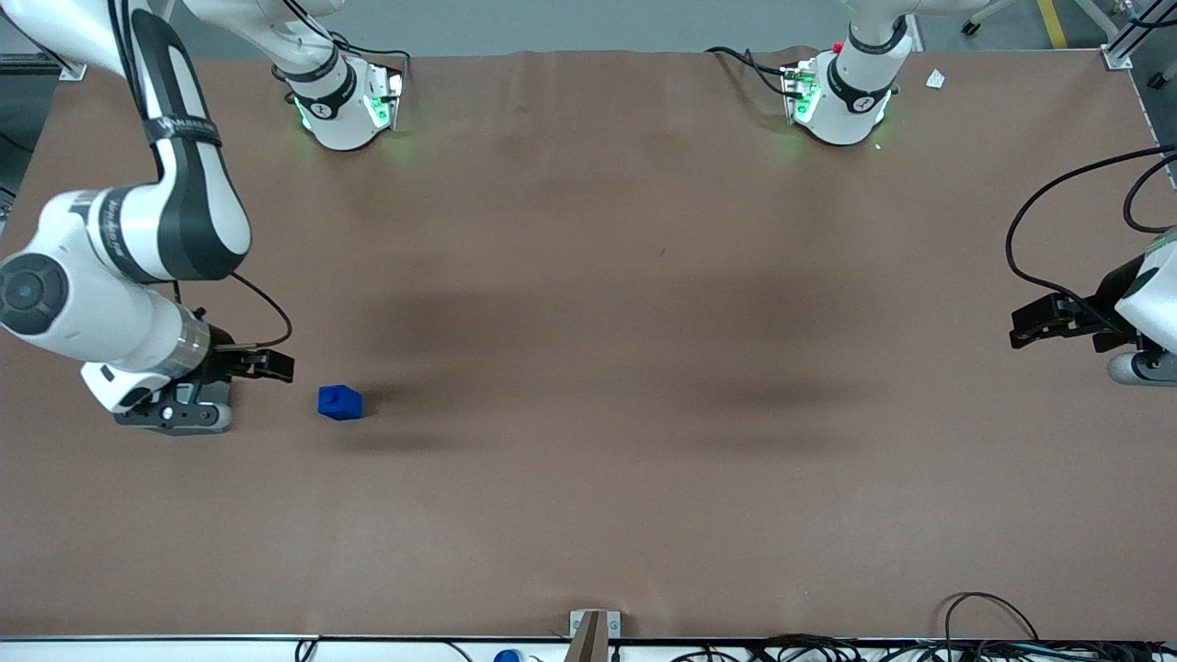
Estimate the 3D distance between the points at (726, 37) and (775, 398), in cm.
191.3
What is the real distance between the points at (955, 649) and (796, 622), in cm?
23.6
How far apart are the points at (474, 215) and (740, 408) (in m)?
0.65
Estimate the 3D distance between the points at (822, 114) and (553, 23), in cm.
161.6
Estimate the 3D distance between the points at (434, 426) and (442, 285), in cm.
27.9
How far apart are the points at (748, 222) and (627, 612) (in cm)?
76.0
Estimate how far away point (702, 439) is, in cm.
106.4
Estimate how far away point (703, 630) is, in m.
0.96
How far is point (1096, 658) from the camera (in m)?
0.94
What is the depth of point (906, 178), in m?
1.25
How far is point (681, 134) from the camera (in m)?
1.29
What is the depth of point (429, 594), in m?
0.98
